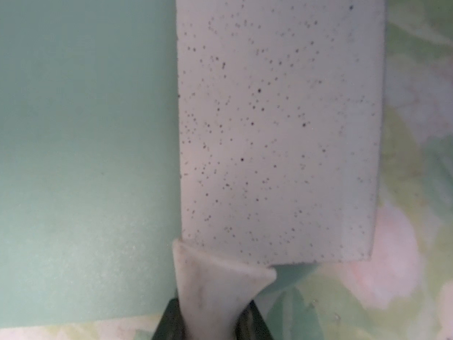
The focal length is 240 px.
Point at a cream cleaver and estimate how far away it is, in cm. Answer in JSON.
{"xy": [279, 112], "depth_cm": 8.5}
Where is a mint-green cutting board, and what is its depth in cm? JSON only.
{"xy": [3, 130], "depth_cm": 9.4}
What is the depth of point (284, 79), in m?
0.084
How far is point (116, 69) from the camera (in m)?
0.089
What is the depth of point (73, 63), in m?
0.090
